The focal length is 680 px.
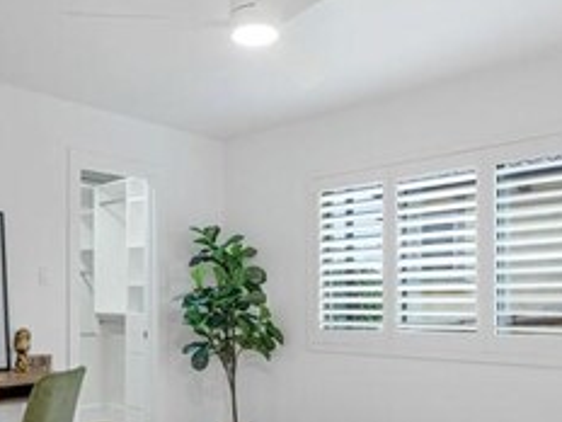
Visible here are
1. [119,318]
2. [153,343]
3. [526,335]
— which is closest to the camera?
[526,335]

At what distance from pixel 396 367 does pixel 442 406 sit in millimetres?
389

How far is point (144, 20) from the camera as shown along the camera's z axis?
3.18m

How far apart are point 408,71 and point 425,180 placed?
694mm

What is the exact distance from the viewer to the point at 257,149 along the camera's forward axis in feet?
17.3

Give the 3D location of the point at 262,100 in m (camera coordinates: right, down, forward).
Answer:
(-0.14, -0.68, 4.49)

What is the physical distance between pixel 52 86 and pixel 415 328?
2669mm

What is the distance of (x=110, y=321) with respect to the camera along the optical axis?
633cm

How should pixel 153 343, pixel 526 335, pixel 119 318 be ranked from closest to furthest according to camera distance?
pixel 526 335, pixel 153 343, pixel 119 318

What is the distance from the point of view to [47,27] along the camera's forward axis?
3.26 m

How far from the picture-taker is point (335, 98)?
177 inches

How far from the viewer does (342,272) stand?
469cm

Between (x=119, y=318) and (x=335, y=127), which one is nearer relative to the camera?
(x=335, y=127)

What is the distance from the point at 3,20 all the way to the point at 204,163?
2336mm

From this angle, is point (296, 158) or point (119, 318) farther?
point (119, 318)

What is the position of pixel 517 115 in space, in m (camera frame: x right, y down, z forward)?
(1.29, -0.50, 3.97)

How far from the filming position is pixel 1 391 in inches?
135

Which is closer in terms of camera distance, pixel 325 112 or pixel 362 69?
pixel 362 69

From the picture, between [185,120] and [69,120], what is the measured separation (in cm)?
85

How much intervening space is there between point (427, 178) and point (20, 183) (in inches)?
98.2

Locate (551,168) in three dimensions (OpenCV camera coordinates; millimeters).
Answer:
(1431, -201, 3818)

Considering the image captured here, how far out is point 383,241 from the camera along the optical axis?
4.48 meters

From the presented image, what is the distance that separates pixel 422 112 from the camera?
437 cm
